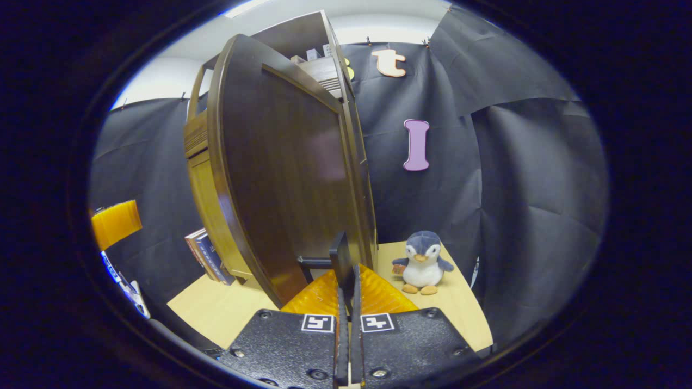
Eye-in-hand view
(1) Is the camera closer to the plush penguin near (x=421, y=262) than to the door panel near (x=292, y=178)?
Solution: No
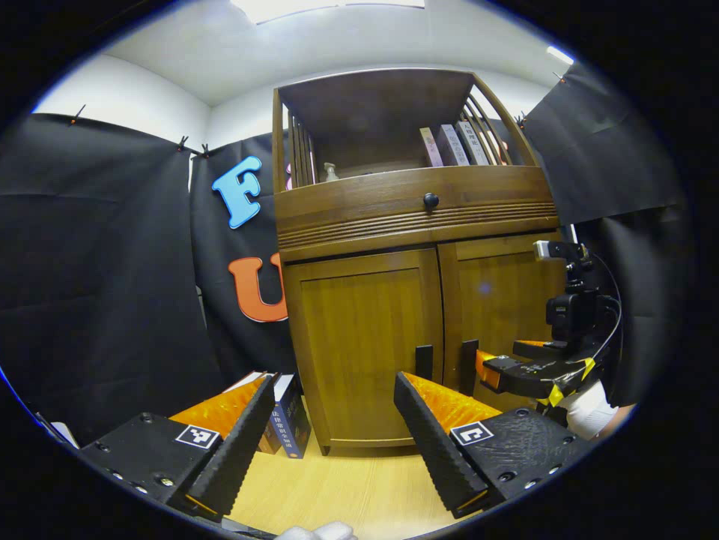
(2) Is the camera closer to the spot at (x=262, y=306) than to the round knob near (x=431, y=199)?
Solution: No
